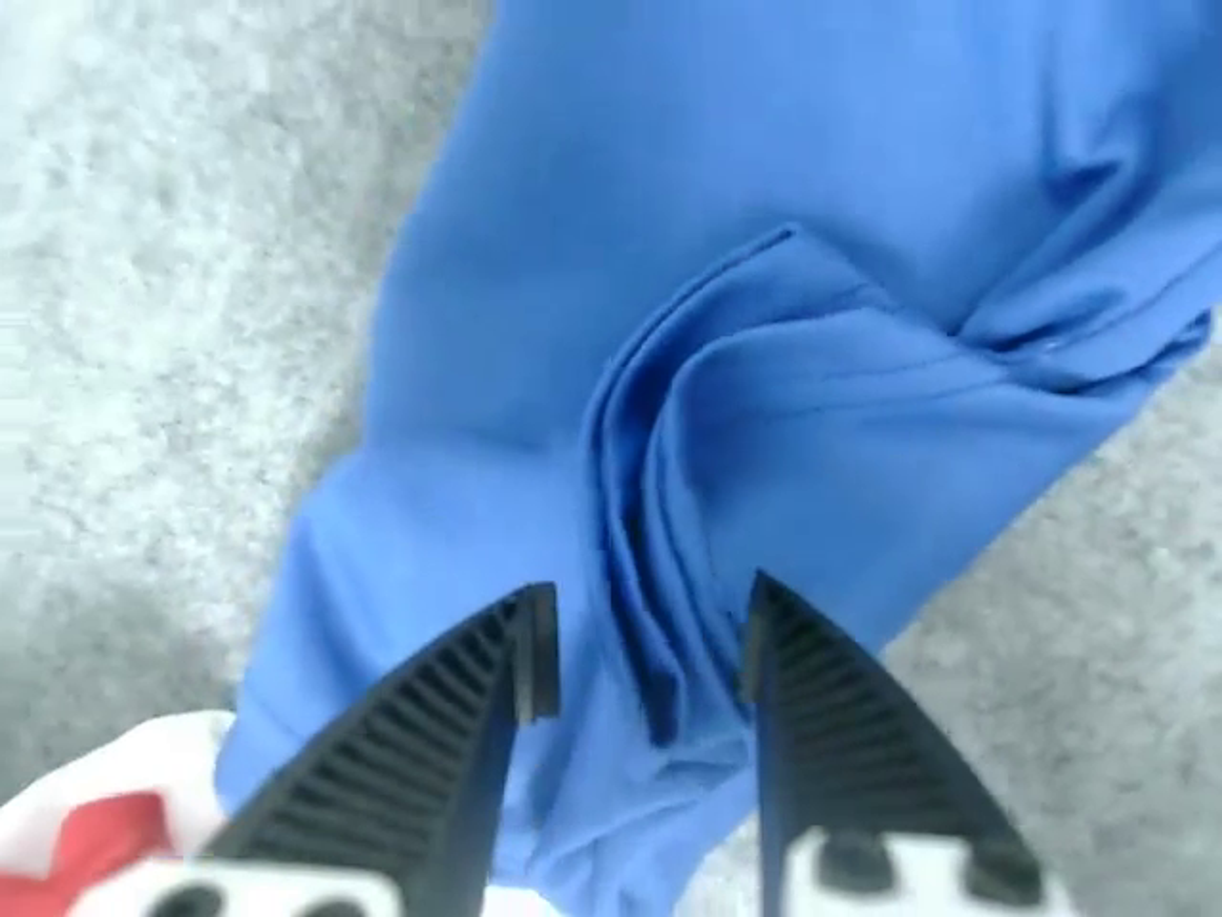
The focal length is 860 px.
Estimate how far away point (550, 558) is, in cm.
15.3
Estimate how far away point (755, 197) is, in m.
0.161
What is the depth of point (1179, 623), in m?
0.170
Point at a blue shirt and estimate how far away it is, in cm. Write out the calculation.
Location: (764, 287)
Endpoints: (380, 288), (1024, 507)
Size in the image = sqrt((1024 - 380)^2 + (507 - 288)^2) = 680 px
Physical size ≈ 12.6 cm
Distance from the camera = focal length * physical size / size in the image = 860 * 12.6 / 680 = 15.9 cm
